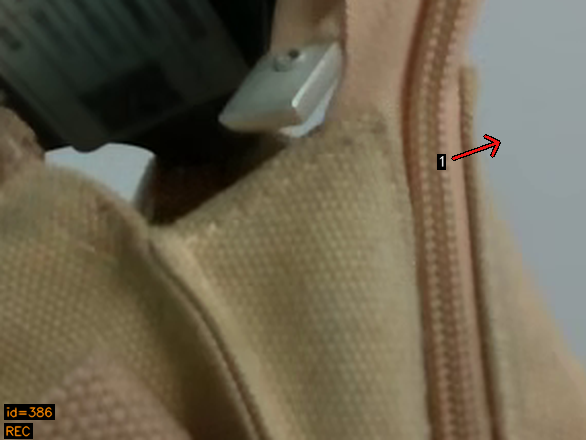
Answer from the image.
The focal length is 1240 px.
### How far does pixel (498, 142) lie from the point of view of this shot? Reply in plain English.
Pixel (498, 142) sits about 52.8 centimetres away.

